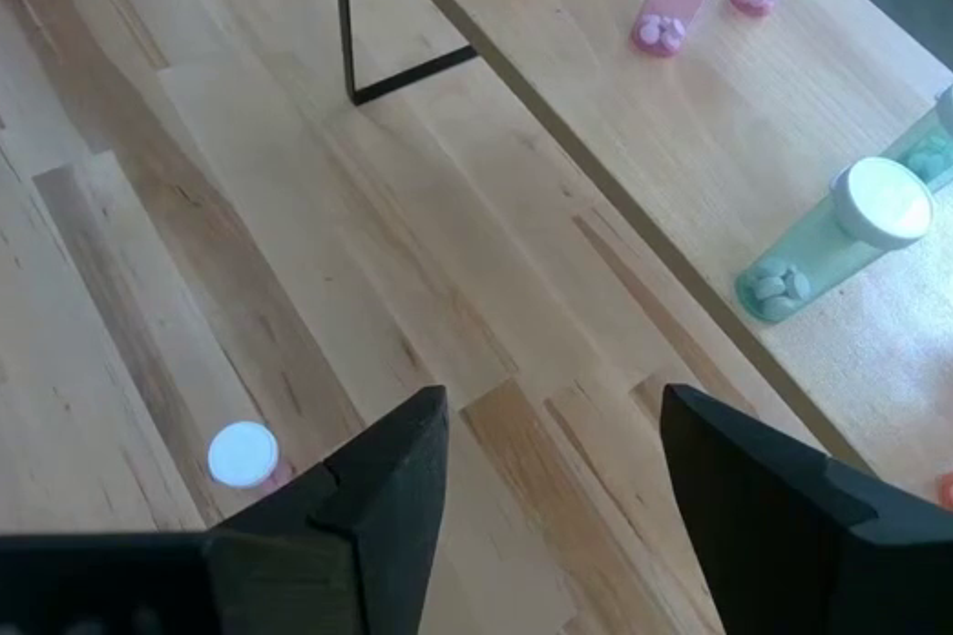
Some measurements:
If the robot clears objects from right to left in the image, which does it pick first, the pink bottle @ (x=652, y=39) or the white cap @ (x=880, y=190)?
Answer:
The white cap
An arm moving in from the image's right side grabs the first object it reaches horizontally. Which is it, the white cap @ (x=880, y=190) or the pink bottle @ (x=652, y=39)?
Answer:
The white cap
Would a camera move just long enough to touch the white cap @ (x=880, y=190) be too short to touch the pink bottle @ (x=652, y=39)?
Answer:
Yes
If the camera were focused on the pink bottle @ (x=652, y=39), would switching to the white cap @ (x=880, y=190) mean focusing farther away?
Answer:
No
